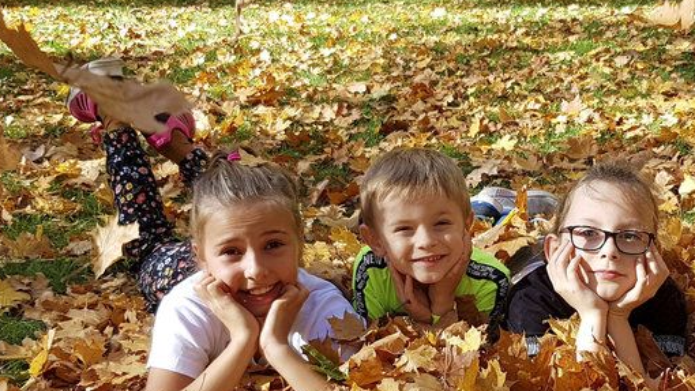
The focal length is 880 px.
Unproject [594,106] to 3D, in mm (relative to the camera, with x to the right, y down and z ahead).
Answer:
(1805, -652, 6264)

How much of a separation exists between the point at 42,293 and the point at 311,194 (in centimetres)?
157

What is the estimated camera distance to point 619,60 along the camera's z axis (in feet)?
24.8

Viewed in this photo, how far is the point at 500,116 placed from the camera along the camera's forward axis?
6.20m

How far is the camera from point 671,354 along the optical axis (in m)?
2.81

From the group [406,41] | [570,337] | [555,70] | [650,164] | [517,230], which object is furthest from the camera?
[406,41]

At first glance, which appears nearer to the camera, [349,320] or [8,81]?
[349,320]

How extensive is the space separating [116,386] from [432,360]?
1094mm

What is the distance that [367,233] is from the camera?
9.90ft

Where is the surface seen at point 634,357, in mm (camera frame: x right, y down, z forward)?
(872, 495, 2572)

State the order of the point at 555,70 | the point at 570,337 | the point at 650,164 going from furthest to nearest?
the point at 555,70 > the point at 650,164 > the point at 570,337

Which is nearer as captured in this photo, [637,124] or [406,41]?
[637,124]

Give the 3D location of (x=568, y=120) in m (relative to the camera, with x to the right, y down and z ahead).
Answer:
(1.55, -0.53, 6.02)

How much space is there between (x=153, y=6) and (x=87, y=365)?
386 inches

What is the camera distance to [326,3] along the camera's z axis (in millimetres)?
12482

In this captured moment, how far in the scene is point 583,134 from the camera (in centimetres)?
567

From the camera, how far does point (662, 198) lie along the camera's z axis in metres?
4.40

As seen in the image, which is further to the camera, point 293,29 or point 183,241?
point 293,29

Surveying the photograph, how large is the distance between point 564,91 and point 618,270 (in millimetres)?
4506

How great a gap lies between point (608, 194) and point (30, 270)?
2.65 m

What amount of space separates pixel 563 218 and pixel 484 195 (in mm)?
1562

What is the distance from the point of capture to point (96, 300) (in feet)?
12.5

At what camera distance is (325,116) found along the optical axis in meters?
6.37
